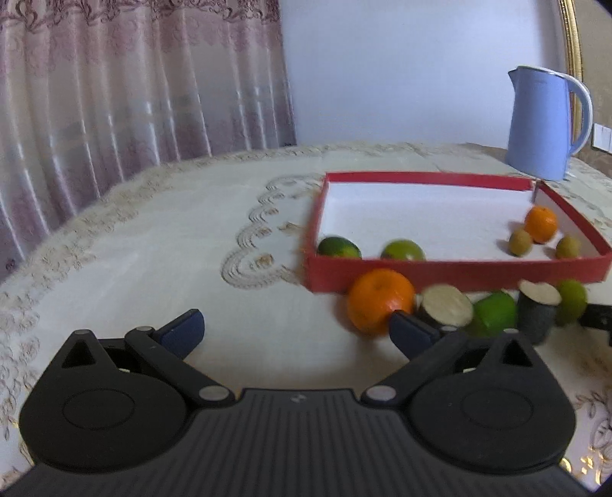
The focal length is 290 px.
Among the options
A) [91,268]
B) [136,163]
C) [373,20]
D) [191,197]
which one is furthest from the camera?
[373,20]

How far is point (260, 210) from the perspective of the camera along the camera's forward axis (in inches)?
14.04

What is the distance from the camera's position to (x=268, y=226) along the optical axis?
318mm

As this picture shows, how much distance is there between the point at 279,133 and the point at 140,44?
81.8 centimetres

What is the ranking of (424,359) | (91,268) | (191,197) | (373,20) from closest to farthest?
1. (424,359)
2. (91,268)
3. (191,197)
4. (373,20)

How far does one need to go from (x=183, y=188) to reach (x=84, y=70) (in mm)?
544

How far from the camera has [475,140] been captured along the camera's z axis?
96.2 cm

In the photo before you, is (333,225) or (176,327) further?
(333,225)

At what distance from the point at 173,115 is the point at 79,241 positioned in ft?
2.246

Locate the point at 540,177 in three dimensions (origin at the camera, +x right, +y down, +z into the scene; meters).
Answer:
(0.487, -0.132, 0.409)

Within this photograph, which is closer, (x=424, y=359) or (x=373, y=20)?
(x=424, y=359)

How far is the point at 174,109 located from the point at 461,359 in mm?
1038

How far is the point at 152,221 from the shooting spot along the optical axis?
1.202 ft

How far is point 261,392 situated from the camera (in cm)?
6.0

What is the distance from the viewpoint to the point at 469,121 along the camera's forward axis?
93.2 cm

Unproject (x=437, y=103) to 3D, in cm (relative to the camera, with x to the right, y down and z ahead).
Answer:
(56.2, -56.5, 95.7)

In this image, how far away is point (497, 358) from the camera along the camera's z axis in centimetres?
6.4

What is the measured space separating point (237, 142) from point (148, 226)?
33.41 inches

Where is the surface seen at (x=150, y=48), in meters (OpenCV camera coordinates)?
(-0.472, -0.618, 0.659)

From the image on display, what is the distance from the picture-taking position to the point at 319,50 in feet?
3.467

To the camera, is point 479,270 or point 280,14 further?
point 280,14

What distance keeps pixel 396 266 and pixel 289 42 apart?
1.316 meters

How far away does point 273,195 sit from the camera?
0.399 m
